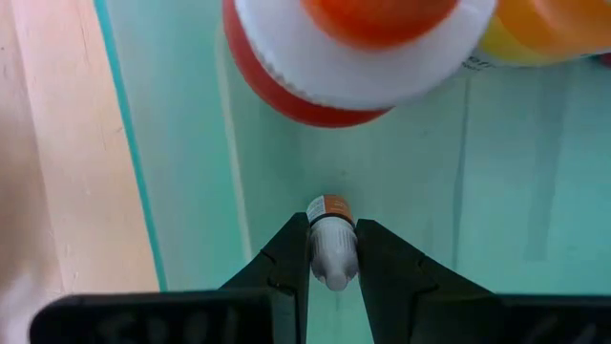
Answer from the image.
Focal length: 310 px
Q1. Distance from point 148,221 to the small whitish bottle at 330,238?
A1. ~8.1 cm

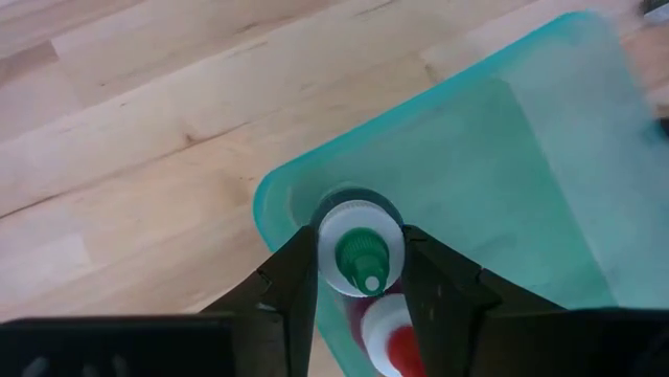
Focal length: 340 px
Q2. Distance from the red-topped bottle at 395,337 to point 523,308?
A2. ~6.7 cm

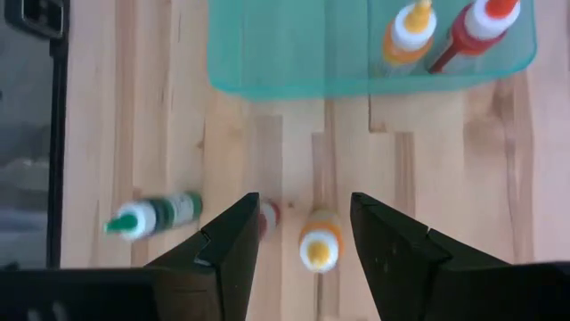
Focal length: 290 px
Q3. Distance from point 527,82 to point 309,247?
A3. ~25.5 cm

